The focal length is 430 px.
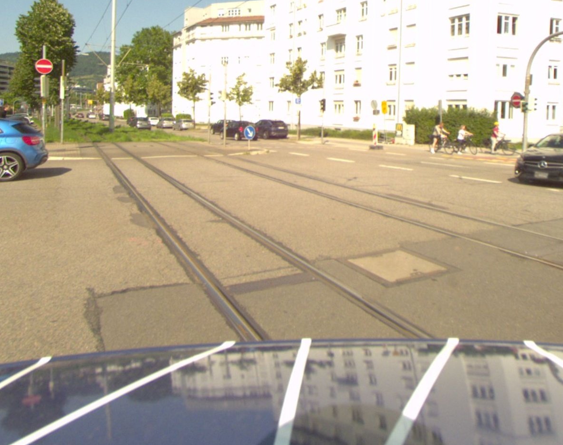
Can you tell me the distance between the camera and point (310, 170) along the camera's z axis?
1360cm

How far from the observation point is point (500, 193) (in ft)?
34.2

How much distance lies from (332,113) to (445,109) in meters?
15.9

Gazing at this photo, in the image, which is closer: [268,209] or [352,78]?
[268,209]

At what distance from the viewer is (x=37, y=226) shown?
22.7 ft

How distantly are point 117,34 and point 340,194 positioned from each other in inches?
1233

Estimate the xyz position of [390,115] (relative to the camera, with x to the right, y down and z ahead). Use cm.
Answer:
(919, -884, 3487)

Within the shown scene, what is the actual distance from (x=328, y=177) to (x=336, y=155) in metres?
8.85

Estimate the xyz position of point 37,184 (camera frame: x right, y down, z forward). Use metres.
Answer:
(-5.89, -1.00, 11.02)

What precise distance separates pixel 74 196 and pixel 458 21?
87.5ft

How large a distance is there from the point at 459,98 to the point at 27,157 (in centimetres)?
2531

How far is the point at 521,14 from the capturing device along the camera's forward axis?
24904mm

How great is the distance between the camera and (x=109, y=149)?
68.3ft

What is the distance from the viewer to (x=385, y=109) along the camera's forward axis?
28.8 m

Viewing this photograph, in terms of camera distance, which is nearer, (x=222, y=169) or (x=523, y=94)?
(x=222, y=169)

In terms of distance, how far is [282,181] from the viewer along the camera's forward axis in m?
11.2

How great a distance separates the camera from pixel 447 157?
22.3 m

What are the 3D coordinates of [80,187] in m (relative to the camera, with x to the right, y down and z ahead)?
(-4.41, -0.82, 9.97)

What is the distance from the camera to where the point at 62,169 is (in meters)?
13.7

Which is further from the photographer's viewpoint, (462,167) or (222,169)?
(462,167)

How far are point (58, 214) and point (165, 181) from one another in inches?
150

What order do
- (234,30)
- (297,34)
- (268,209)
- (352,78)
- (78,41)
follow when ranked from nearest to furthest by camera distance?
(268,209)
(78,41)
(352,78)
(297,34)
(234,30)

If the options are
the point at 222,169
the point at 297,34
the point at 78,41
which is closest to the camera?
the point at 222,169
